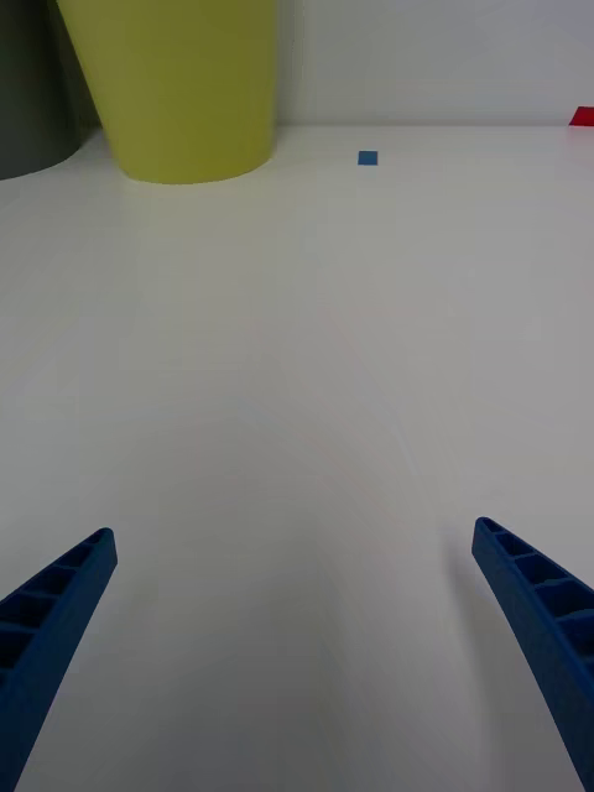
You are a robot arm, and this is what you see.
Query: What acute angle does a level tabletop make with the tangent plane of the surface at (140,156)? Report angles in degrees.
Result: 85°
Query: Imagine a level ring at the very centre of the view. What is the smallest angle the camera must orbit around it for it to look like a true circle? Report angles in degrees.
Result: 46°
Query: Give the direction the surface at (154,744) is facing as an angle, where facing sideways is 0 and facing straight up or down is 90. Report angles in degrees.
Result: 90°
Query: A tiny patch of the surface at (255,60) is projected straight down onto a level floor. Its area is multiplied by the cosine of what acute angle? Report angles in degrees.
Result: 80°
